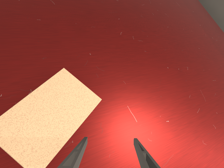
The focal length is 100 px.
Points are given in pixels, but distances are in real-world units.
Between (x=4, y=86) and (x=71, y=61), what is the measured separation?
10.0cm

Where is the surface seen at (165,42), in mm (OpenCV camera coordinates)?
(156, -121, 279)

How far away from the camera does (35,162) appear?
100mm

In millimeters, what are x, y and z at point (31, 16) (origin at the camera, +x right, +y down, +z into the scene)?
(-163, -137, 193)

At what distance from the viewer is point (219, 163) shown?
185 mm

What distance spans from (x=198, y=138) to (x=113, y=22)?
325 mm

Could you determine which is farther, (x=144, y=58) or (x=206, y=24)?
(x=206, y=24)

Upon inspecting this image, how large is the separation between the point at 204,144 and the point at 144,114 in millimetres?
140

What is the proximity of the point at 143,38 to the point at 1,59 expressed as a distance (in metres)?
0.29

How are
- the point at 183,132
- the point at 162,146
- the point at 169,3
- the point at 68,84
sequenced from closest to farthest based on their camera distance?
the point at 68,84 < the point at 162,146 < the point at 183,132 < the point at 169,3

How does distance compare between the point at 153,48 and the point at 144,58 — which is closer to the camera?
the point at 144,58

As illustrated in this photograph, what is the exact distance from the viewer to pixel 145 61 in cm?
23.0

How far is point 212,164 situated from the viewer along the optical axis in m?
0.18

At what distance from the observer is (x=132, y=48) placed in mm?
235

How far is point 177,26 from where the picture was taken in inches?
13.08

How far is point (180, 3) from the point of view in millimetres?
410

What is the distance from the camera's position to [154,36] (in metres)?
0.28

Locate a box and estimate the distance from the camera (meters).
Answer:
[45,119], 0.116 meters
